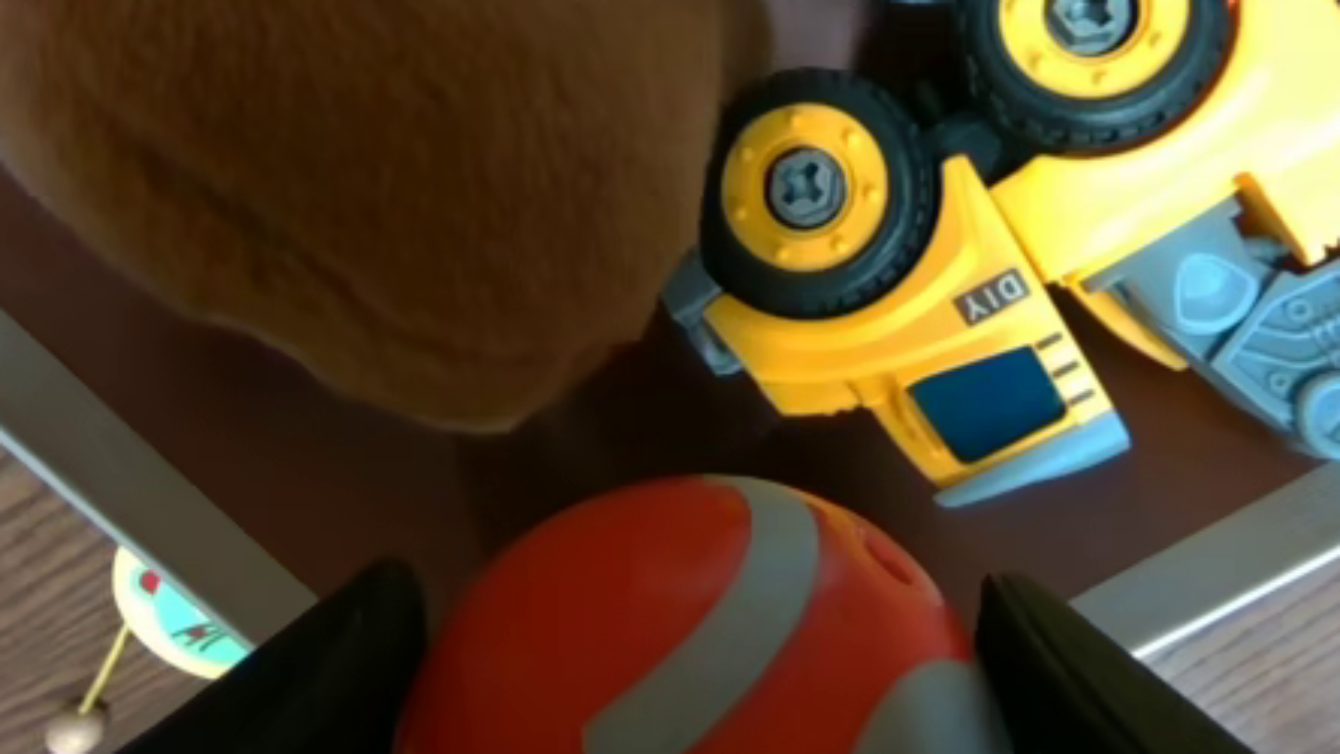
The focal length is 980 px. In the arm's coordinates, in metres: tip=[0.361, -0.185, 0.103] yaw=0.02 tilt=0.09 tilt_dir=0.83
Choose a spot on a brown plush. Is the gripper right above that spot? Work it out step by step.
Brown plush: pixel (351, 85)
Where the gripper would land: (677, 345)
Error right in the picture ≈ -0.035 m
Error up in the picture ≈ 0.045 m
Picture right, in the arm's axes = (cos(yaw), sin(yaw)) = (cos(0.02), sin(0.02)) = (1.000, 0.020)
Picture up, in the arm's axes = (-sin(yaw), cos(yaw)) = (-0.020, 1.000)
Move = error right * picture right + error up * picture up = -0.035 * (1.000, 0.020) + 0.045 * (-0.020, 1.000) = (-0.036, 0.044) m
Target = tip + move = (0.361, -0.185) + (-0.036, 0.044) = (0.325, -0.141) m
Distance to move = sqrt((-0.036)^2 + 0.044^2) = 0.057 m
Lined up (within 0.02 m)? 0.057 >= 0.02, so no
